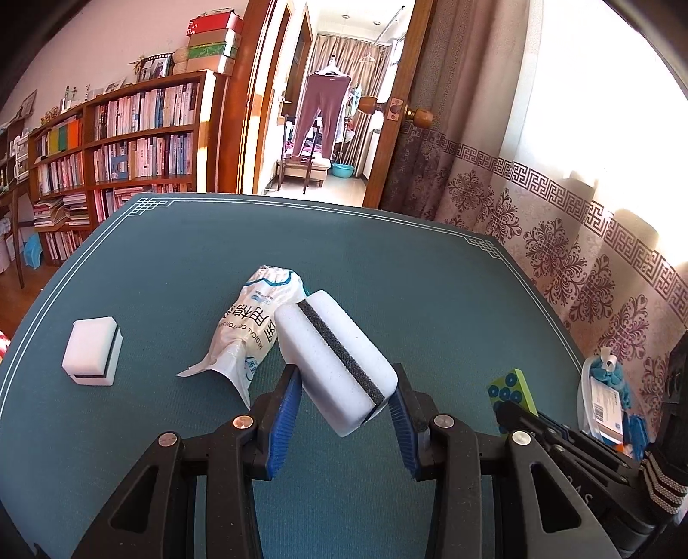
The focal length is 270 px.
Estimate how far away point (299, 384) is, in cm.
10.9
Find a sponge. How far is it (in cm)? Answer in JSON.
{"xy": [349, 381], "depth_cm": 9.7}
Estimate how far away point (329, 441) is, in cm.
16.2
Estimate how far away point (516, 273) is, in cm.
42.9
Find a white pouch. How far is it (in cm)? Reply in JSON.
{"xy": [244, 336], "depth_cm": 15.9}
